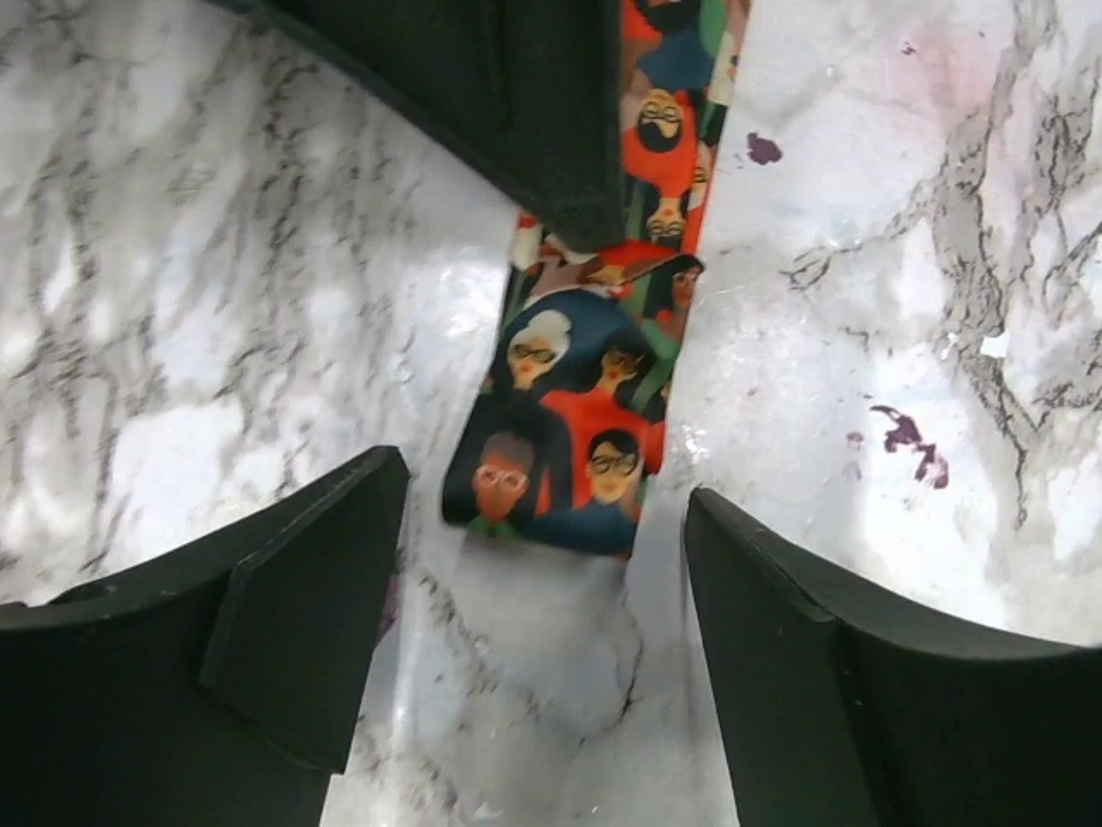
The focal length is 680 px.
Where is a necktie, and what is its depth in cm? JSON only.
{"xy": [557, 457], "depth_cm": 13.7}
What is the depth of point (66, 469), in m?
0.153
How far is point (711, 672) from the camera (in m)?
0.124
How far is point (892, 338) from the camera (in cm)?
16.7
